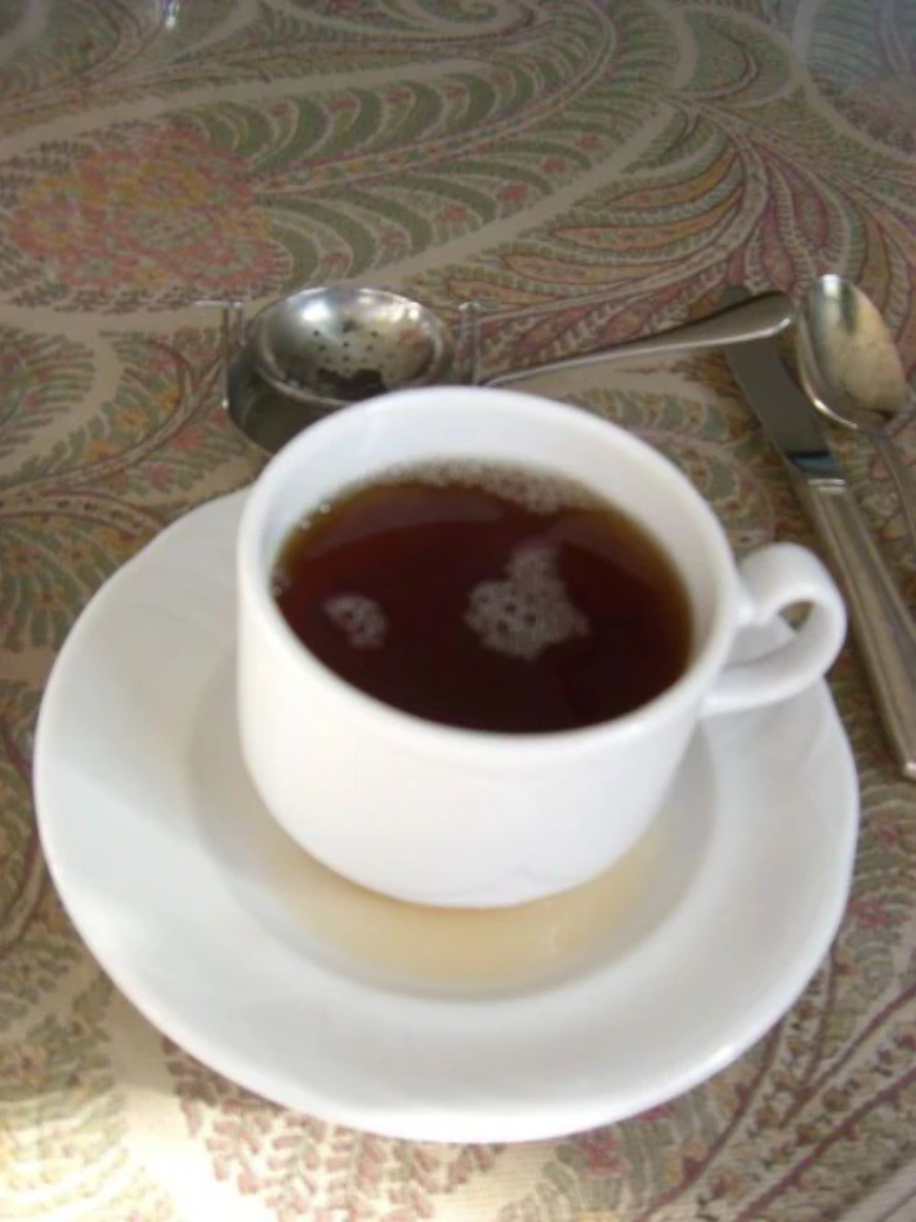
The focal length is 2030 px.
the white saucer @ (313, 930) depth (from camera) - 0.346 m
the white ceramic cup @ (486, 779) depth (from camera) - 0.318 m
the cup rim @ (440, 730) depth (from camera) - 0.314 m
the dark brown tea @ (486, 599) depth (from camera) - 0.366 m
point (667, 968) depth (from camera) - 0.342 m
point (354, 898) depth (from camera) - 0.353 m
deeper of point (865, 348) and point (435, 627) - point (865, 348)
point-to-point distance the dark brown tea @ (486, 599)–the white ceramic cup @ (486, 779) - 0.056 m
